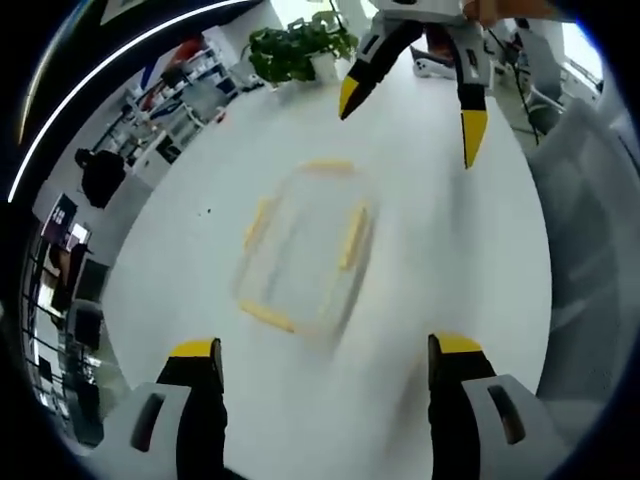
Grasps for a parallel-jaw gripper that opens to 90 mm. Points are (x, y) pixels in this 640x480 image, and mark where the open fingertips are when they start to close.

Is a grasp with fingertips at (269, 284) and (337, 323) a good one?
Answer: No

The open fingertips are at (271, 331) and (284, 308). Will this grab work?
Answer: Yes

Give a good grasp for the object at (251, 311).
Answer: [[272, 333], [283, 306]]

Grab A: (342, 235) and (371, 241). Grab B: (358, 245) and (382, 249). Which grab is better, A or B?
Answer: A

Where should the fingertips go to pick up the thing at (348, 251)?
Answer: [[345, 236], [368, 240]]

